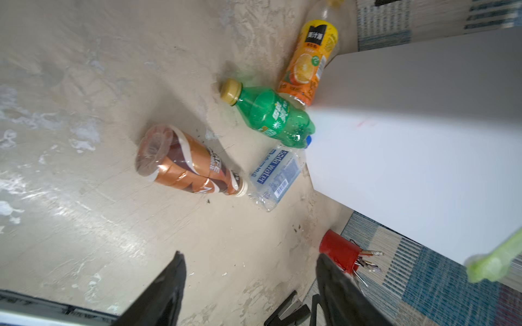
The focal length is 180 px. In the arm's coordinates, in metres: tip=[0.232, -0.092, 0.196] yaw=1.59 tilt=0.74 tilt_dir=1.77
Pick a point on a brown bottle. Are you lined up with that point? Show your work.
Brown bottle: pixel (186, 163)
Where the gripper would land, going straight down: (165, 179)
Gap right in the picture ≈ 0.021 m
Gap up in the picture ≈ 0.012 m
Picture right, in the arm's axes = (cos(yaw), sin(yaw)) = (cos(1.59), sin(1.59)) = (-0.019, 1.000)
Picture up, in the arm's axes = (-sin(yaw), cos(yaw)) = (-1.000, -0.019)
Move = gap right * picture right + gap up * picture up = 0.021 * (-0.019, 1.000) + 0.012 * (-1.000, -0.019) = (-0.012, 0.021) m
New position = tip + move = (0.232, -0.092) + (-0.012, 0.021) = (0.220, -0.071) m
Length of the move = sqrt((-0.012)^2 + 0.021^2) = 0.024 m
Lined up (within 0.02 m)? 0.024 >= 0.02, so no
